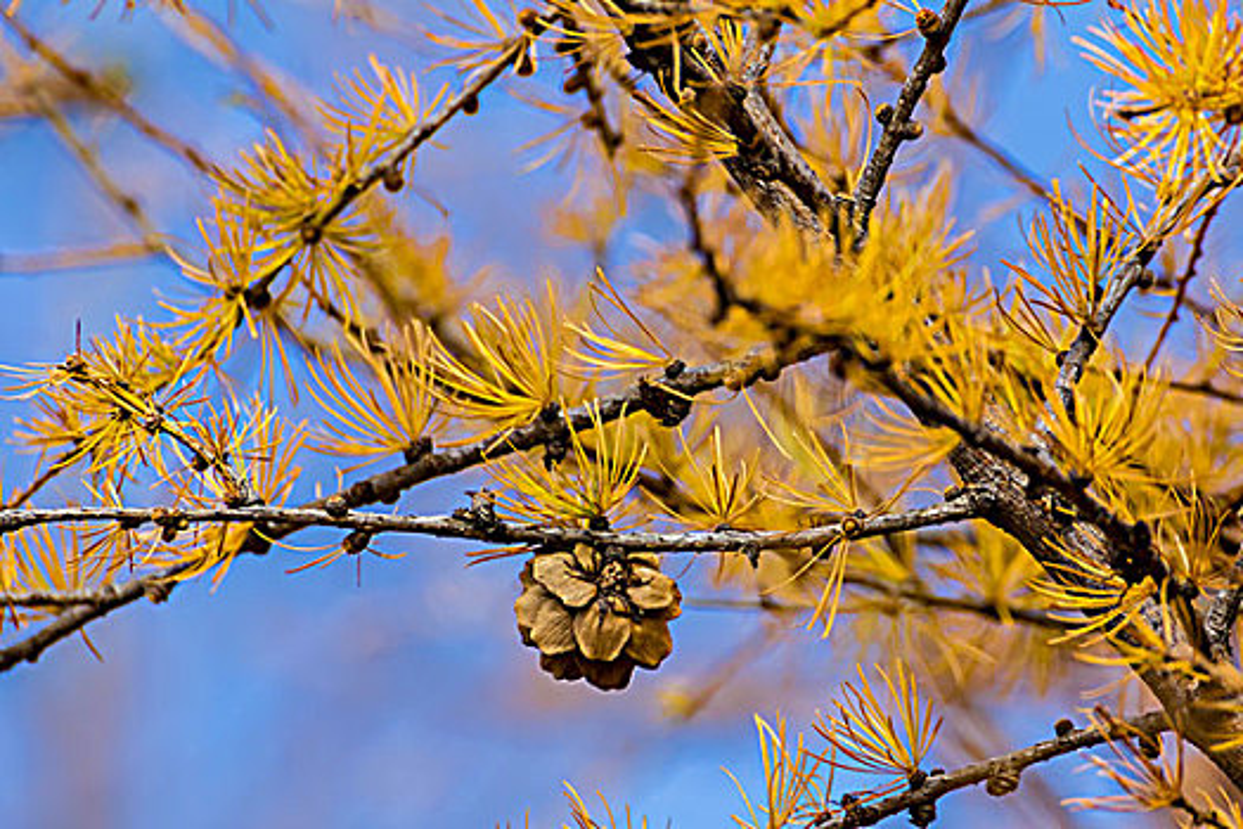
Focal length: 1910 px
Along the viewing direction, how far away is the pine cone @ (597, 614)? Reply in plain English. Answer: It's about 26.3 cm away.
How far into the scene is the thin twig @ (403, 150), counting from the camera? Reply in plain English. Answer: Roughly 27.5 cm.
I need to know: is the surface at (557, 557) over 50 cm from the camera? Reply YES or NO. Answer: NO
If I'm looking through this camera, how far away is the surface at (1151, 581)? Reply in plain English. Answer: The surface at (1151, 581) sits about 24.3 cm away.
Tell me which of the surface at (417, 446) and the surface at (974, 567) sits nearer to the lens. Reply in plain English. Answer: The surface at (417, 446) is in front.
